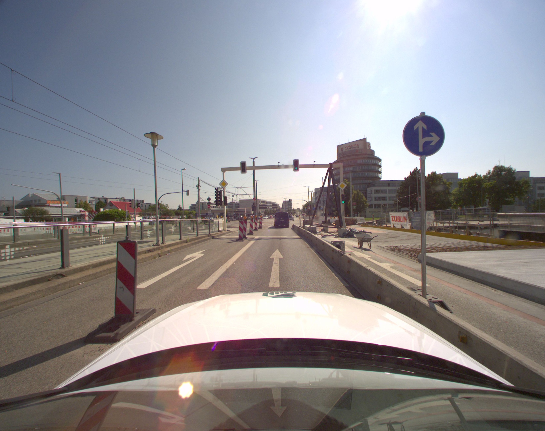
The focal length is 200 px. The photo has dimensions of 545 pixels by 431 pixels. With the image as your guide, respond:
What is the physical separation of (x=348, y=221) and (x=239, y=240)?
22082 mm

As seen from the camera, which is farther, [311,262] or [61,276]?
[311,262]

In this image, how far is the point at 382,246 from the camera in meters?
9.83

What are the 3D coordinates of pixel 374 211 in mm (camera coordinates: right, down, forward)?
(32082, -910, 66890)

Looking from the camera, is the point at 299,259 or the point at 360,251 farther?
the point at 360,251

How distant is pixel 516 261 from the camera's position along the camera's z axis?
5.33 metres

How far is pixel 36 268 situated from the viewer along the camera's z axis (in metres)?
4.83

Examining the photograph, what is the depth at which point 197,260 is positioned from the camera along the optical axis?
693 centimetres

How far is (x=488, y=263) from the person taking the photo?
5.23m

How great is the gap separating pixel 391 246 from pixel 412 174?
207 ft

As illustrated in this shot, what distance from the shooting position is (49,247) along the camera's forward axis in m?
10.1

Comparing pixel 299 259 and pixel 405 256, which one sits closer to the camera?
pixel 299 259

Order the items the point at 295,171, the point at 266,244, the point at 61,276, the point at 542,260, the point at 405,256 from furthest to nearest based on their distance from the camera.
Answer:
the point at 295,171 → the point at 266,244 → the point at 405,256 → the point at 542,260 → the point at 61,276

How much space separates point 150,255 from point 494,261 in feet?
33.9

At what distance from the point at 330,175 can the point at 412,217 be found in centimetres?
871

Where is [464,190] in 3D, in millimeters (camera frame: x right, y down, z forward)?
(64743, -8101, 69981)

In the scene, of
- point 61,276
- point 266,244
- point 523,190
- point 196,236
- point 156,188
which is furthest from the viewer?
point 523,190

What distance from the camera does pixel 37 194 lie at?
242 ft

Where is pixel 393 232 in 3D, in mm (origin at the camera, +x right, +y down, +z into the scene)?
(8871, 1379, 15495)

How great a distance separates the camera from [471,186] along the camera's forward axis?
6904 centimetres

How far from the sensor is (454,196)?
65.0 metres

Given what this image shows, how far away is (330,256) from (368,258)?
5.24 ft

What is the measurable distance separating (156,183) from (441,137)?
904 cm
